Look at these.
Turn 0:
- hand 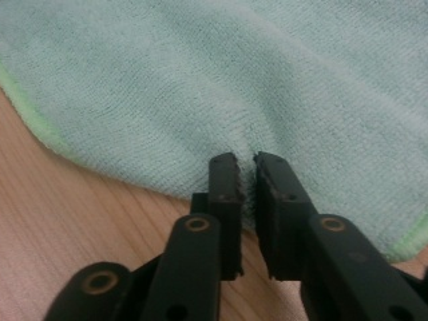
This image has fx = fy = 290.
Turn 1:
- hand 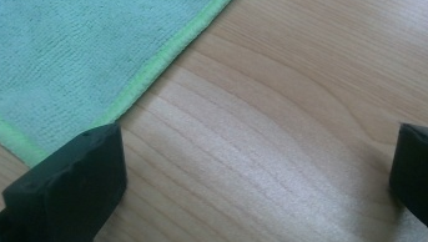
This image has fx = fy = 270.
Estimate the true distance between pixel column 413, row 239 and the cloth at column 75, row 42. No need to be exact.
16 centimeters

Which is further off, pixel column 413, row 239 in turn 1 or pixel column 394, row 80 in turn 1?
pixel column 394, row 80 in turn 1

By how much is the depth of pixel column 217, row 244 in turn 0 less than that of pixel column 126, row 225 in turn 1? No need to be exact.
3 centimeters

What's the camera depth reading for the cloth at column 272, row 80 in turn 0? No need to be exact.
11 centimeters

